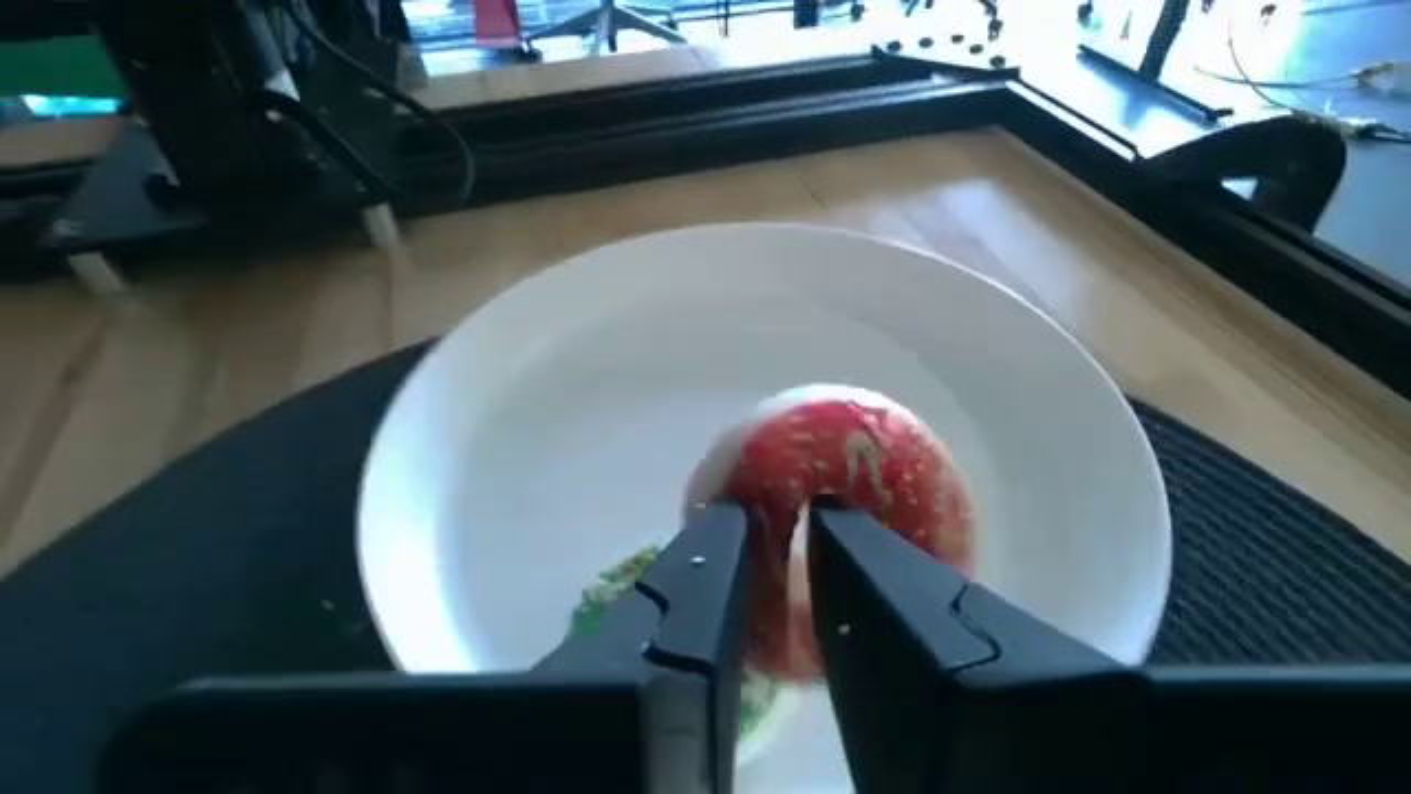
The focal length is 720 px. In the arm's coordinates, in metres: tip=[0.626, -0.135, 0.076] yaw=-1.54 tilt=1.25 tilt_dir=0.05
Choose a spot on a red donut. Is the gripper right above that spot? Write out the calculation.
Red donut: at (845, 490)
Spot straight below the gripper: (782, 521)
Error right in the picture ≈ 0.009 m
Error up in the picture ≈ 0.000 m
Picture right, in the arm's axes = (cos(yaw), sin(yaw)) = (cos(-1.54), sin(-1.54)) = (0.031, -1.000)
Picture up, in the arm's axes = (-sin(yaw), cos(yaw)) = (1.000, 0.031)
Move = error right * picture right + error up * picture up = 0.009 * (0.031, -1.000) + 0.000 * (1.000, 0.031) = (0.000, -0.009) m
New position = tip + move = (0.626, -0.135) + (0.000, -0.009) = (0.626, -0.144) m
Distance to move = sqrt(0.000^2 + (-0.009)^2) = 0.009 m
Lined up (within 0.02 m)? 0.009 < 0.02, so yes
